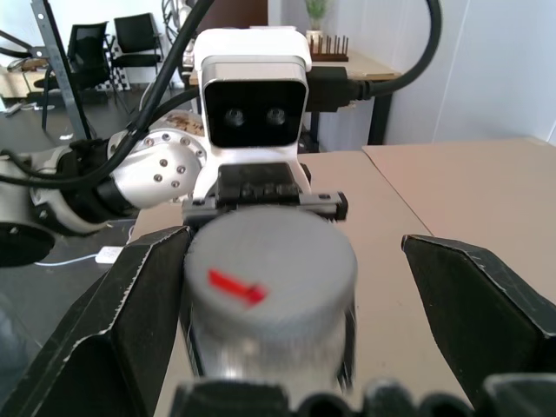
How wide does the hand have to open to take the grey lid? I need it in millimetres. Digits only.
46
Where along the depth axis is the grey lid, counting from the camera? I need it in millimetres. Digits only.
98
